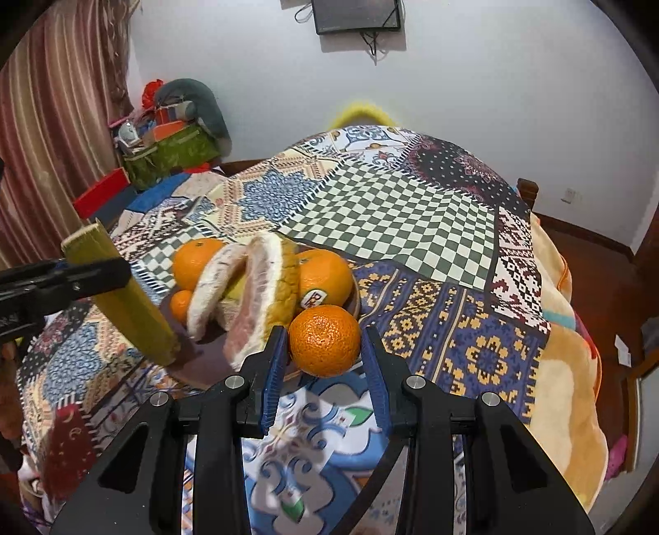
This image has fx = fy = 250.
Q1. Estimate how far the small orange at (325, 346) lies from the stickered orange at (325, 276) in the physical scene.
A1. I get 85 mm.

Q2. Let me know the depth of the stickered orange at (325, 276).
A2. Depth: 188 mm.

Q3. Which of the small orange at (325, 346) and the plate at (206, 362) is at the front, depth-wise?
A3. The small orange, by the look of it.

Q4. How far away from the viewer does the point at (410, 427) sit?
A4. Maybe 62 mm.

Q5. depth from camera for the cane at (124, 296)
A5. It's about 123 mm away.

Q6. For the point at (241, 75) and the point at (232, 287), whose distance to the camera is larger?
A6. the point at (241, 75)

